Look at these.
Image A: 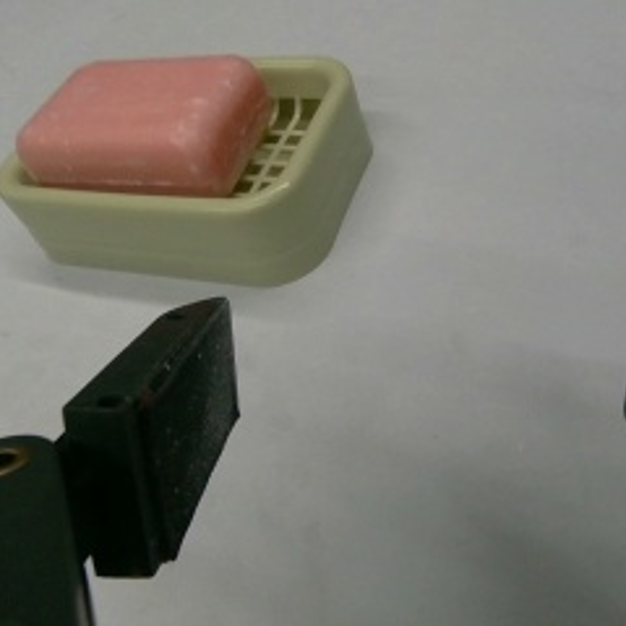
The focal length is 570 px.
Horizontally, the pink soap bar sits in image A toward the left.
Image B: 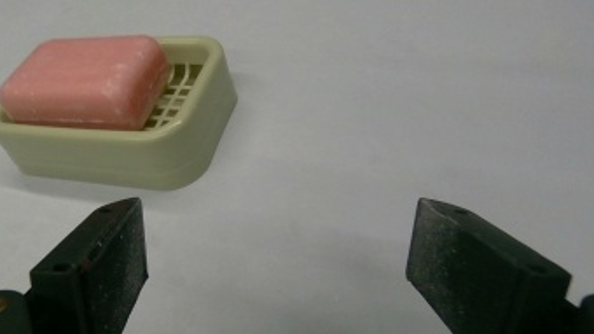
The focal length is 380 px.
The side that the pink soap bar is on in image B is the left.
